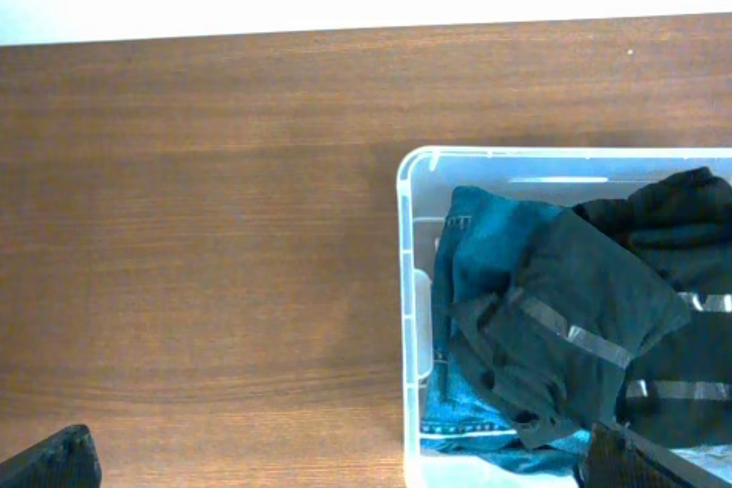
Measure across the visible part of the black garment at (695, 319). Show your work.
True size: about 21.2 cm
Opposite edges: (666, 179), (722, 443)
Size in the image = sqrt((722 - 666)^2 + (443 - 179)^2) = 270 px
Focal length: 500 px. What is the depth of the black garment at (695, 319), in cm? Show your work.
Depth = focal length * true size / size in the image = 500 * 21.2 / 270 = 39.3 cm
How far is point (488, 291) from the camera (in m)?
0.423
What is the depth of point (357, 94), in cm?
56.6
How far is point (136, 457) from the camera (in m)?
0.482
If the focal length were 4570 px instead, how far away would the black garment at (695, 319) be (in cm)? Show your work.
Depth = focal length * true size / size in the image = 4570 * 21.2 / 270 = 358.8 cm
